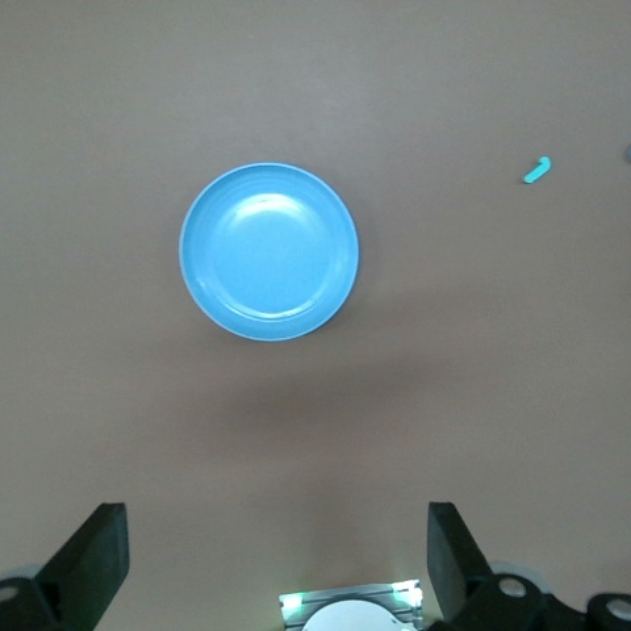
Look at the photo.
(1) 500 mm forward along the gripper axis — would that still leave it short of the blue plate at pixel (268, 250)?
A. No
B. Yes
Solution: A
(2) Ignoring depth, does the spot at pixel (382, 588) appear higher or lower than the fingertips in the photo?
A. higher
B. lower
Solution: B
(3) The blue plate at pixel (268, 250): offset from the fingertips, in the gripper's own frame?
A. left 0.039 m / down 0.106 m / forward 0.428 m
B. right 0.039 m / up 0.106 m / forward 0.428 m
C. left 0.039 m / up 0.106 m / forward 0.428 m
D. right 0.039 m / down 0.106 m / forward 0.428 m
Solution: C
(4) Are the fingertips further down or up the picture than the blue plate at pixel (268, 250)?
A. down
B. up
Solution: A
